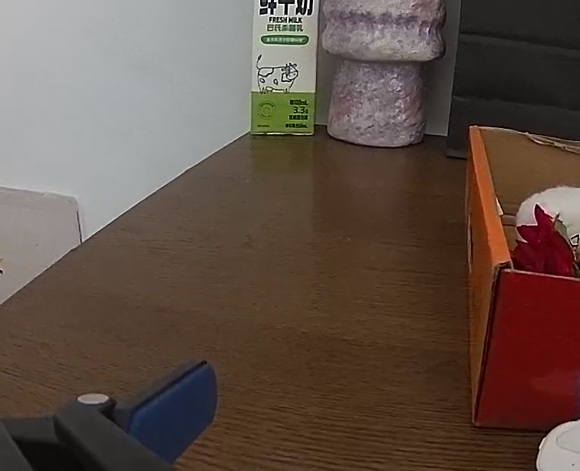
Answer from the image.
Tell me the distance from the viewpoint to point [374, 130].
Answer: About 601 mm.
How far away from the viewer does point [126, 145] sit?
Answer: 837 mm or so.
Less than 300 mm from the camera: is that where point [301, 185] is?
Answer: no
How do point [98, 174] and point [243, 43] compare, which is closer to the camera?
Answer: Point [243, 43] is in front.
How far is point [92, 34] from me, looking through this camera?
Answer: Estimated at 789 mm.
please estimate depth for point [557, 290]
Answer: About 175 mm.
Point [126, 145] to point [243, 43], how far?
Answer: Straight line: 246 mm.
